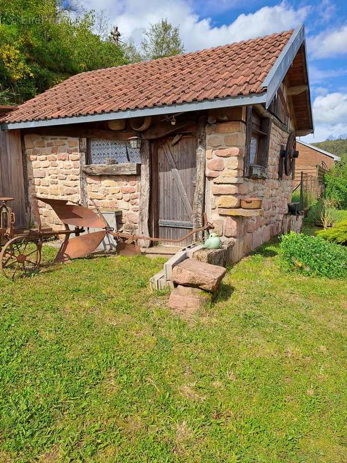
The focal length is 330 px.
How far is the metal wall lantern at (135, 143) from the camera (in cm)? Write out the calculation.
Endpoints: (135, 136), (135, 149)
Physical size ≈ 24.4 cm
Size in the image = 149 - 136 = 13 px
Distance from the camera = focal length * physical size / size in the image = 330 * 24.4 / 13 = 619.4 cm
